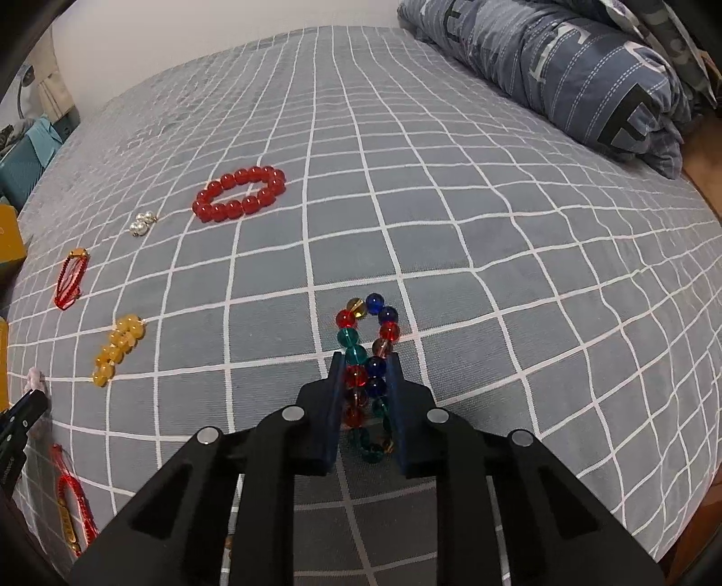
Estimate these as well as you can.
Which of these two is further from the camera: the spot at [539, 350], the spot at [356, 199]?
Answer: spot at [356, 199]
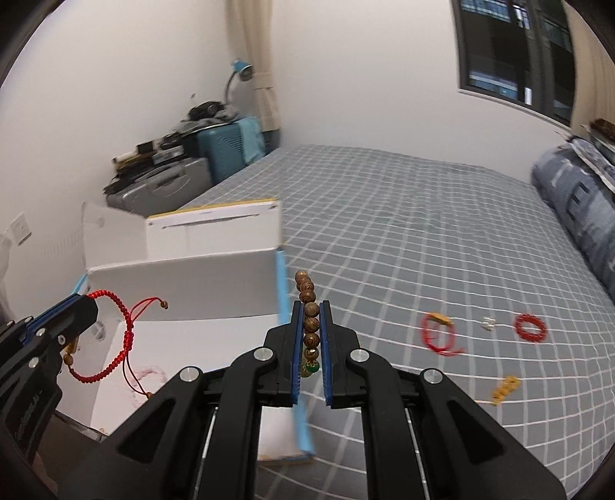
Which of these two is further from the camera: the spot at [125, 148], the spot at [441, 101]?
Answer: spot at [441, 101]
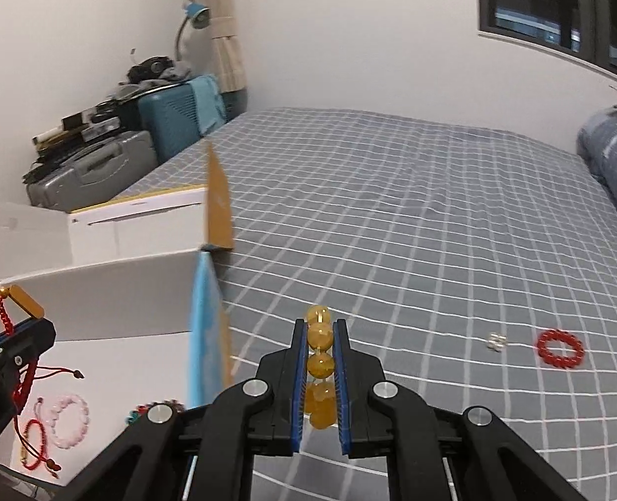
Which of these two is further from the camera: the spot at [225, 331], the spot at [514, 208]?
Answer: spot at [514, 208]
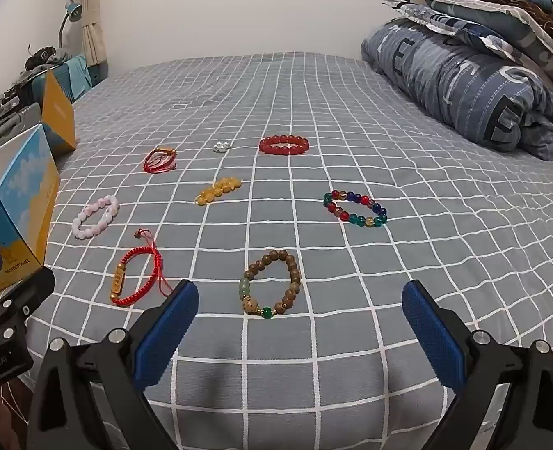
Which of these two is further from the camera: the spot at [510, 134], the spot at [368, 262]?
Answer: spot at [510, 134]
